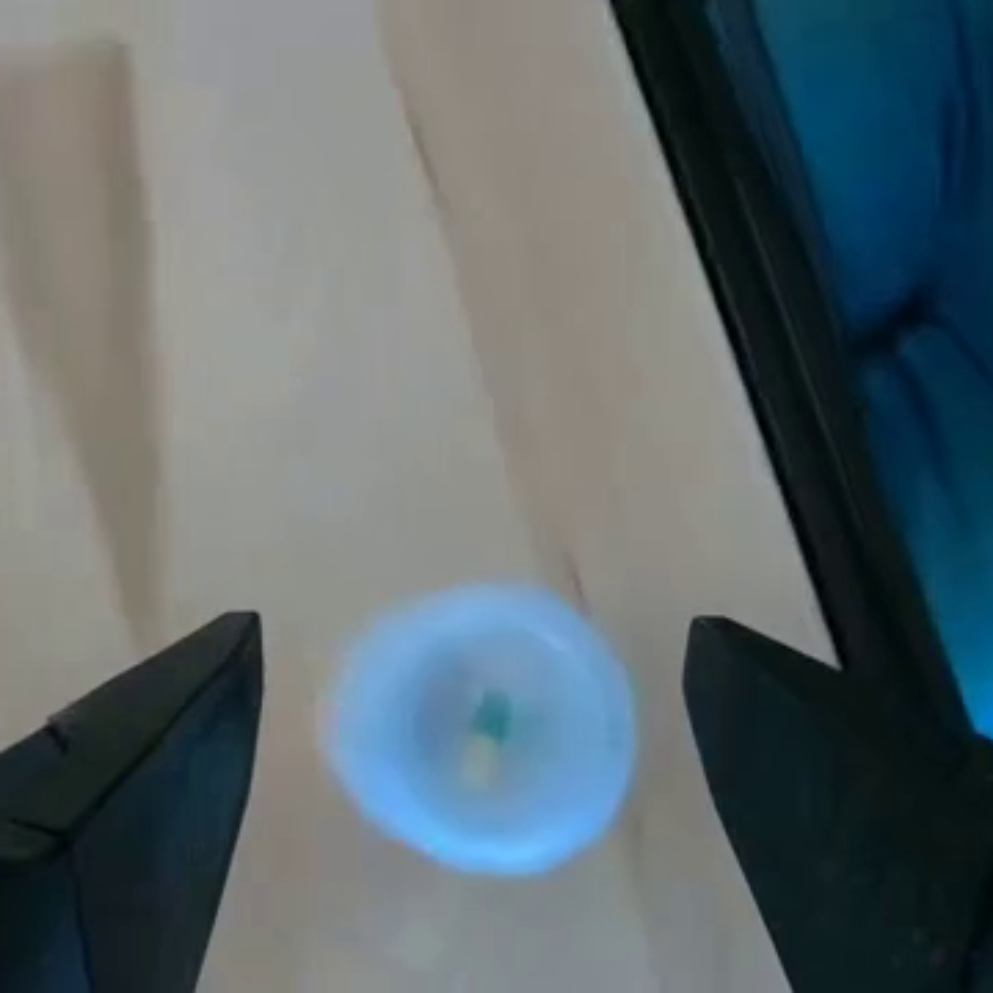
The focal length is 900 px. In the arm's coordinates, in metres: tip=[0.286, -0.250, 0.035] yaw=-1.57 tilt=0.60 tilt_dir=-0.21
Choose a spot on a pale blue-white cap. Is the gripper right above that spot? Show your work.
Pale blue-white cap: at (478, 732)
Going straight down, the gripper lands at: (425, 679)
Offset right in the image ≈ 0.010 m
Offset up in the image ≈ -0.009 m
Image right, in the arm's axes = (cos(yaw), sin(yaw)) = (cos(-1.57), sin(-1.57)) = (0.001, -1.000)
Image up, in the arm's axes = (-sin(yaw), cos(yaw)) = (1.000, 0.001)
Move = offset right × image right + offset up × image up = 0.010 × (0.001, -1.000) + (-0.009) × (1.000, 0.001) = (-0.009, -0.010) m
Target = tip + move = (0.286, -0.250) + (-0.009, -0.010) = (0.277, -0.260) m
Length of the move = √((-0.009)² + (-0.010)²) = 0.013 m
Lined up (within 0.02 m)? 0.013 < 0.02, so yes
